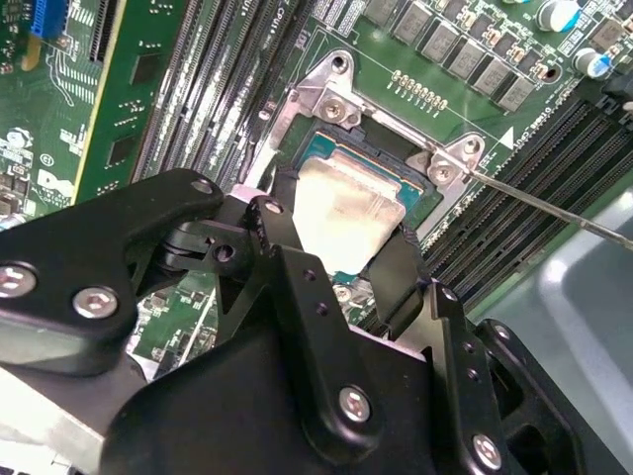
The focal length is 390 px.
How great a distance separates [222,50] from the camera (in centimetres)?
12.6

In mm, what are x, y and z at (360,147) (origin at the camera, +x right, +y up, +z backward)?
(16, 31, -141)

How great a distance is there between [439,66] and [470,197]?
5.2 centimetres

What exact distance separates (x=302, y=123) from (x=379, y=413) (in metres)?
0.103

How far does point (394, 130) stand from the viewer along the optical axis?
13.3 centimetres

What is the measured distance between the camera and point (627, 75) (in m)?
0.113

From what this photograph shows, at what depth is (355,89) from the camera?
133 mm

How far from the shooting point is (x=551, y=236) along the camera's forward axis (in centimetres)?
16.0

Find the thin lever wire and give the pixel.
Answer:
(554, 212)

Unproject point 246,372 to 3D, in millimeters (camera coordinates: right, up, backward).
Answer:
(-11, -23, -66)

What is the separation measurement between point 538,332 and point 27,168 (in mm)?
219

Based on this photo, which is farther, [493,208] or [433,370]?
[493,208]

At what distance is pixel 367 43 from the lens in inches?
4.90

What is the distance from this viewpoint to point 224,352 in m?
0.068

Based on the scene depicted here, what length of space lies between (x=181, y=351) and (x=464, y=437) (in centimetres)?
18.4

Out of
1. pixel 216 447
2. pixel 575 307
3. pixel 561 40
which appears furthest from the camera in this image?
pixel 575 307

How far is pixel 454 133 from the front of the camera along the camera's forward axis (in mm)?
140

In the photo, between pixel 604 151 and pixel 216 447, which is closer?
pixel 216 447
